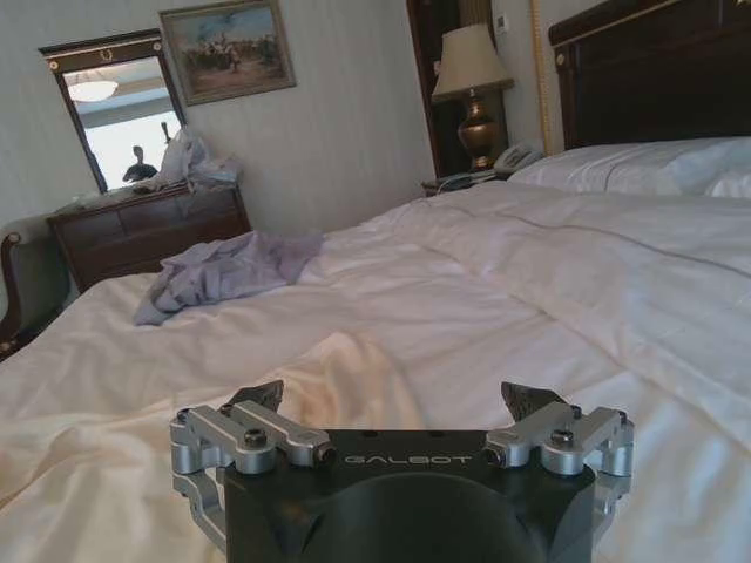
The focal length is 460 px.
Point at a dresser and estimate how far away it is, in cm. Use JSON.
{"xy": [115, 235], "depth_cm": 288.3}
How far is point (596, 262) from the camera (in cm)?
68.6
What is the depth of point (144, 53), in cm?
305.8
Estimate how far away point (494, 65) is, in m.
2.271
